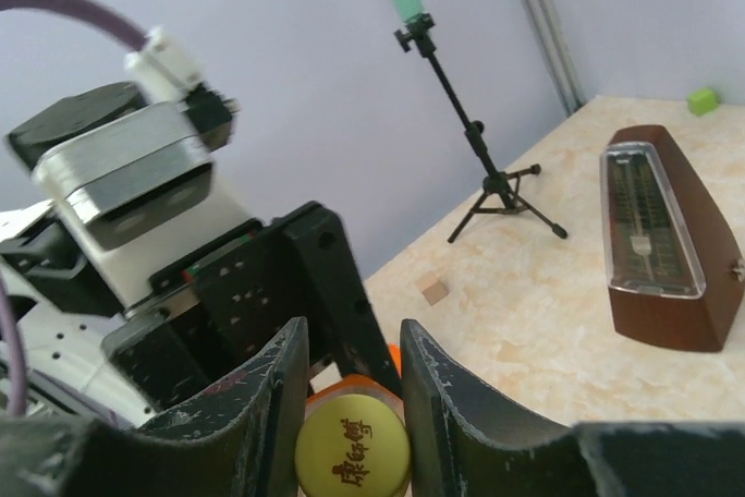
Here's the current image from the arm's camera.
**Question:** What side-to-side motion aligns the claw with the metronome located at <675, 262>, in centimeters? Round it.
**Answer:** Right 26 cm

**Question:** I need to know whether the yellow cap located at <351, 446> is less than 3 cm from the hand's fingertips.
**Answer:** No

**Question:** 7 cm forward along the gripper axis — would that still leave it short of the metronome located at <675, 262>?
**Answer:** Yes

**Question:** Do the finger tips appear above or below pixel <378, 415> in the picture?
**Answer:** Above

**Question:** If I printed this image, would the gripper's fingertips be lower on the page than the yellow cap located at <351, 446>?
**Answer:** No

